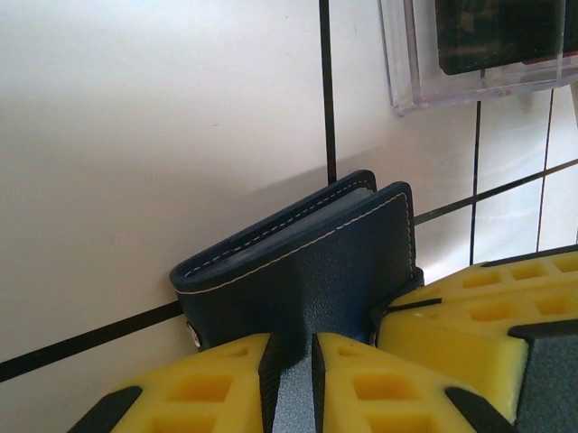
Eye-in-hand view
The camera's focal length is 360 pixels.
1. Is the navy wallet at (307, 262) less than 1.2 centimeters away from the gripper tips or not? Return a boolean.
false
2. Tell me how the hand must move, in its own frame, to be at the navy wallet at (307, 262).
0.004 meters to the right, 0.021 meters up and 0.009 meters forward
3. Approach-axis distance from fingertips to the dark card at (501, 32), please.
0.063 meters
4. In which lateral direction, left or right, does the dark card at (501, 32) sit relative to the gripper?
right
